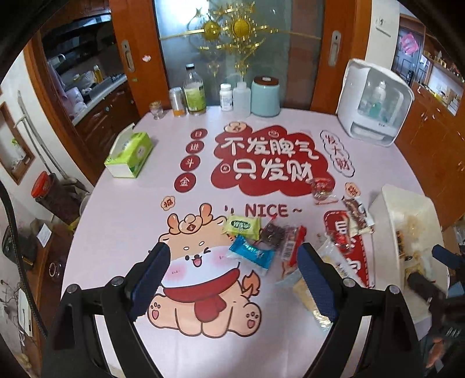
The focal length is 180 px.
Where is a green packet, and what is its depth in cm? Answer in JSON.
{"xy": [238, 225], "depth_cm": 34.3}
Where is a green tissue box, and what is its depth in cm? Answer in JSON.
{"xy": [130, 151], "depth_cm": 41.7}
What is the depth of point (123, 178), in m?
0.45
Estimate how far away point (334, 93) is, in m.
0.56
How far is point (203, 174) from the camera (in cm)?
44.4
